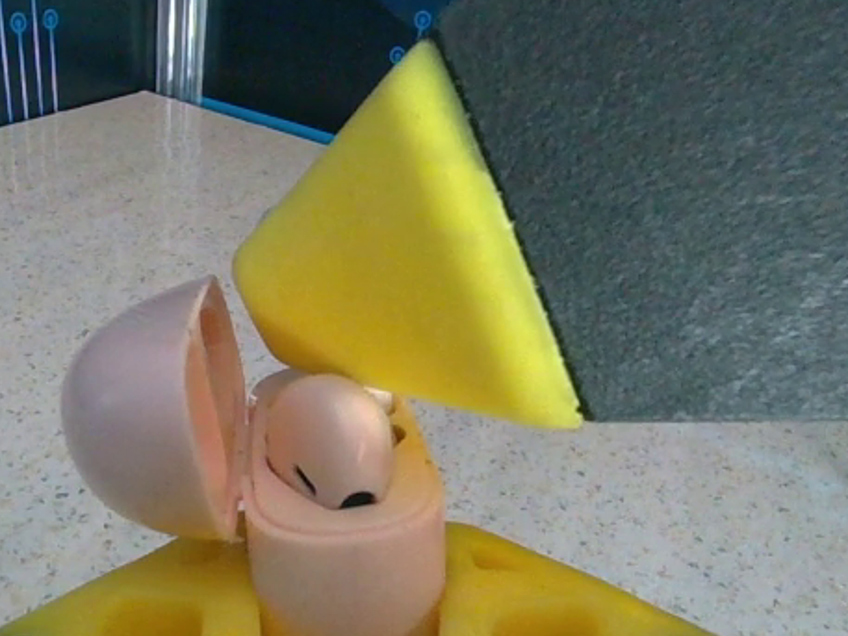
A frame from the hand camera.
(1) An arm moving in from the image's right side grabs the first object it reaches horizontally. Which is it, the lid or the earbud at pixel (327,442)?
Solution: The earbud.
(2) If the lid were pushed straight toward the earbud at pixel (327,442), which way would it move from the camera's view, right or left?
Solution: Right.
